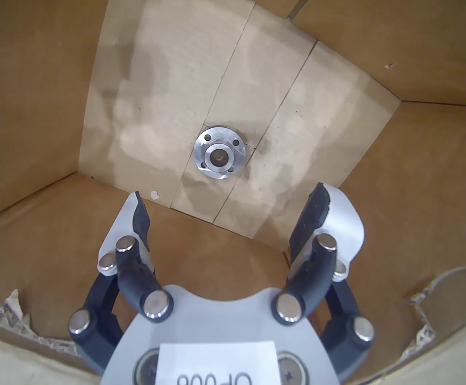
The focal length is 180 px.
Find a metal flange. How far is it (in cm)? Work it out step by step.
Position in the image: (219, 158)
Edges: (219, 125), (219, 178)
Span in the image = 178 - 125 = 53 px
True span ~ 5.6 cm
Distance = focal length * true span / span in the image = 180 * 5.6 / 53 = 19.0 cm
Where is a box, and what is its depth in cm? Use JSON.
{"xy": [54, 91], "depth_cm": 12.5}
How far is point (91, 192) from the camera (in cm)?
17.9
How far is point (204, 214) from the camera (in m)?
0.220
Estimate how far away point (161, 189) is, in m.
0.205
